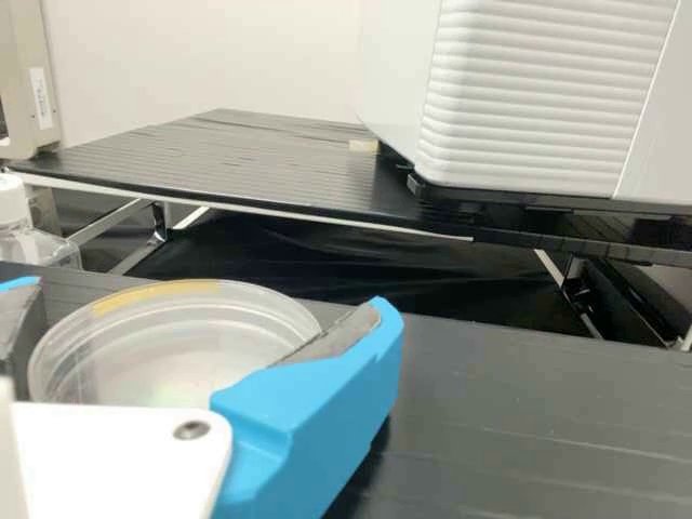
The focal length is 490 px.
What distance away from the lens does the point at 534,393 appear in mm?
181

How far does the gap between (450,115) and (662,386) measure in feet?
0.58

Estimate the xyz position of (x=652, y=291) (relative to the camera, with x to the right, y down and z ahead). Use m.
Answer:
(0.311, 0.033, 0.497)

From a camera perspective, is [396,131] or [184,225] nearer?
[396,131]

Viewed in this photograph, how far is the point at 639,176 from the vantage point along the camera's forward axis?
1.017ft

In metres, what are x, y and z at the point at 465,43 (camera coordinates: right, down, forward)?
(0.066, -0.119, 0.271)

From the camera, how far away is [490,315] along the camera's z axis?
62.1 cm

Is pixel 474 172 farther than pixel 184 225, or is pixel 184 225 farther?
pixel 184 225

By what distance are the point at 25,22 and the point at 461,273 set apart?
58.1 cm

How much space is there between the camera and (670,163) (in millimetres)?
307

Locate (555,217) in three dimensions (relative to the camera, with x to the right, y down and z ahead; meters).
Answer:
(0.172, -0.033, 0.401)

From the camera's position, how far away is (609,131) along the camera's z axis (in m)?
0.30

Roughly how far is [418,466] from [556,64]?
23.7cm

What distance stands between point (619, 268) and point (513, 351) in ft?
1.36

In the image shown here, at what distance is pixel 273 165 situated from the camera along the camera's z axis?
1.659 ft

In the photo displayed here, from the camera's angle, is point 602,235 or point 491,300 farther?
point 491,300

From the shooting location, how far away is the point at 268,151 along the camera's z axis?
57.3 centimetres

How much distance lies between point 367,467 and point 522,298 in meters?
0.57

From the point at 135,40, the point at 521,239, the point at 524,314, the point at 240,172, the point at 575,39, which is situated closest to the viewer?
the point at 575,39

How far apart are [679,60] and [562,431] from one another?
0.777ft

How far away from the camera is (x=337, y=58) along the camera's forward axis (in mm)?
1008

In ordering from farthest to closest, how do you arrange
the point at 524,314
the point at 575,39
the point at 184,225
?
the point at 184,225, the point at 524,314, the point at 575,39

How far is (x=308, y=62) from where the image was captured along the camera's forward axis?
1.01 meters
